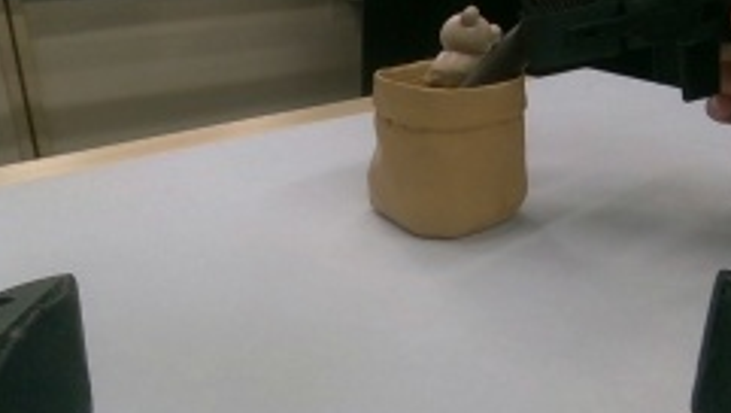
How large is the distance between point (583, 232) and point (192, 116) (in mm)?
1389

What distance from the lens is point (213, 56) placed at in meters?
1.59

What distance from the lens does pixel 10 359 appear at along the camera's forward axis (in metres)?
0.07

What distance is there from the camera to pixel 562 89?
625 millimetres

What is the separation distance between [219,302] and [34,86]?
4.305 ft

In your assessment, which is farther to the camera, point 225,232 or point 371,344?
point 225,232

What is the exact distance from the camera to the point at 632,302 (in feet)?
0.96

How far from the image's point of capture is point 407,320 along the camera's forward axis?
0.893 feet

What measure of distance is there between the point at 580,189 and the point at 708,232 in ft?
0.25

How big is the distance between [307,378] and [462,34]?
203mm

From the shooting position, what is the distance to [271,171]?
1.381ft

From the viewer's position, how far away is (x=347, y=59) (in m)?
1.81

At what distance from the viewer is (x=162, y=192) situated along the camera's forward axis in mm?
385

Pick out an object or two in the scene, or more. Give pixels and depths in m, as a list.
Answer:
- pot (447, 153): 0.321 m

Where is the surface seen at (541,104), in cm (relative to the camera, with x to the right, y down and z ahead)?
(14.9, -8.6, 58.2)

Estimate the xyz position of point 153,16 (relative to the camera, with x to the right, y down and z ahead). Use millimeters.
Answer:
(-476, -421, 1477)

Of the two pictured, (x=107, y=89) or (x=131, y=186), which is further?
(x=107, y=89)

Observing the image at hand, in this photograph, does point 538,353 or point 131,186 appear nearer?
point 538,353
